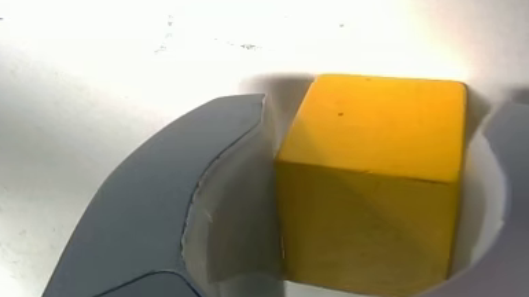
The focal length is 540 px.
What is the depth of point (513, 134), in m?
0.096
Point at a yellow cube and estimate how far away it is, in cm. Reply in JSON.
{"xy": [370, 161], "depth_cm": 11.2}
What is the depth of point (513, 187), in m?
0.082
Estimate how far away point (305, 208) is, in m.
0.120
